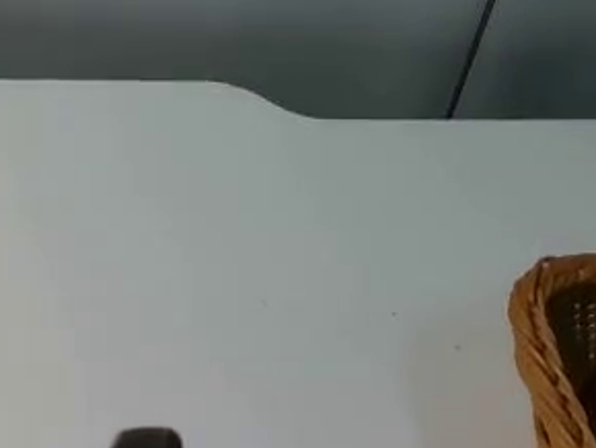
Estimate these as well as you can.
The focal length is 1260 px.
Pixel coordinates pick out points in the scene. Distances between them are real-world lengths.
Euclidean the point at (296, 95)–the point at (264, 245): 14.6 centimeters.
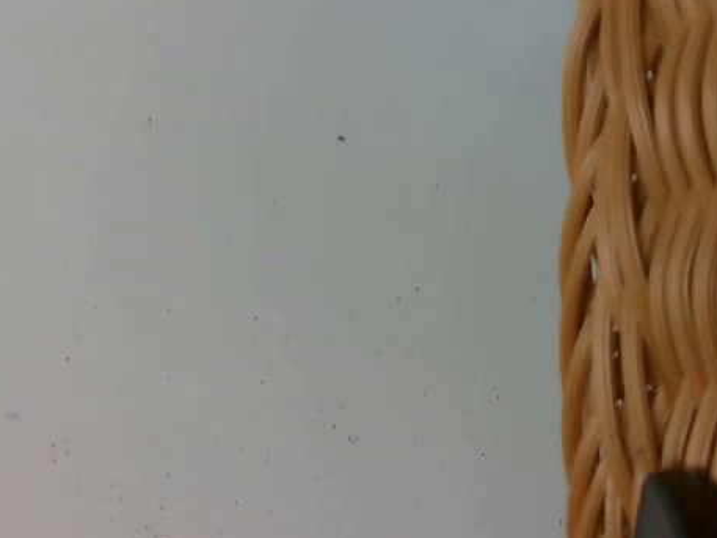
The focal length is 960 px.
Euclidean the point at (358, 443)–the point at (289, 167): 7.8 centimeters.
